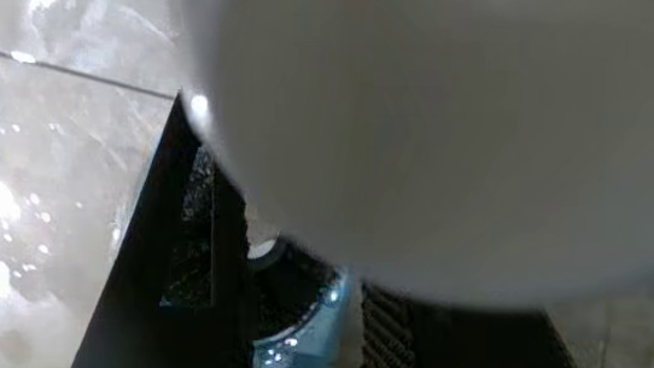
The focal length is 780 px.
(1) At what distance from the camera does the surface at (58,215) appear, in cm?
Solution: 50.3cm
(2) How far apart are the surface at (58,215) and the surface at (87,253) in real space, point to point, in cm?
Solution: 3.2cm
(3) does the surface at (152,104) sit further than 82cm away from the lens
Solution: No
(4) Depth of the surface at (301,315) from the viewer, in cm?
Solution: 36.3cm
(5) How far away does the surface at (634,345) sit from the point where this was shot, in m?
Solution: 0.607m
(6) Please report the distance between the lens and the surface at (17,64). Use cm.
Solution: 50.2cm
